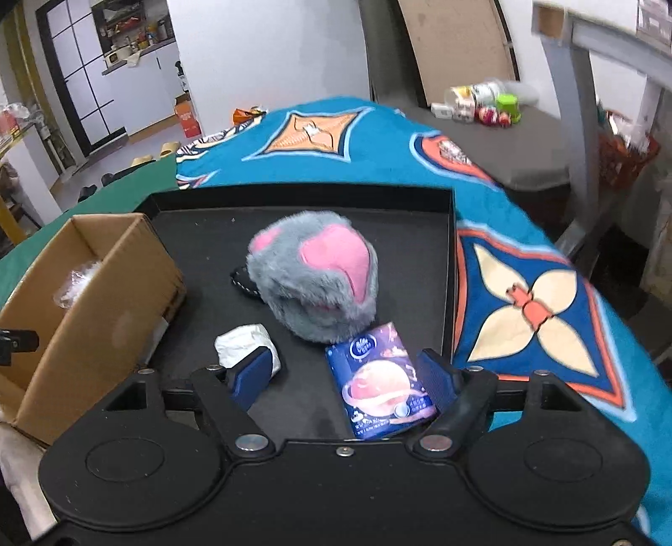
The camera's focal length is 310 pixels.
**Question:** If you measured from the camera, how much farther would pixel [322, 69] be than the grey table leg at [575, 84]? Reply in plain English.
**Answer:** That's about 112.2 centimetres.

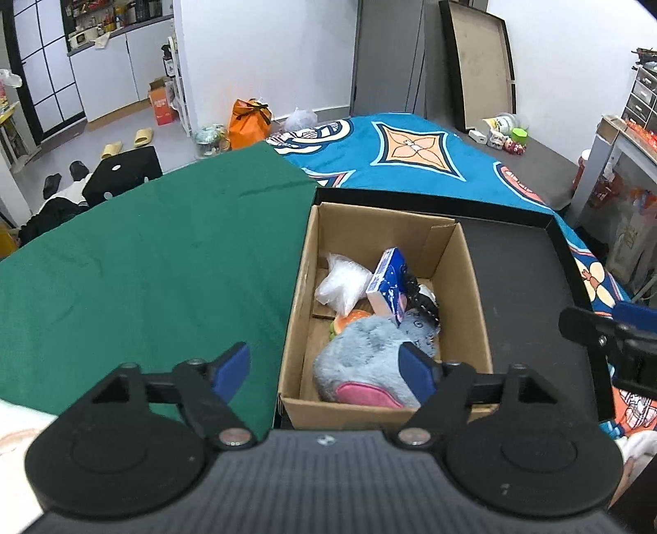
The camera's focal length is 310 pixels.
**Question:** If you measured from the camera, how much farther would the black tray at [530, 296] be than the blue tissue pack at [388, 284]? Reply in plain English.
**Answer:** That's about 6.6 centimetres.

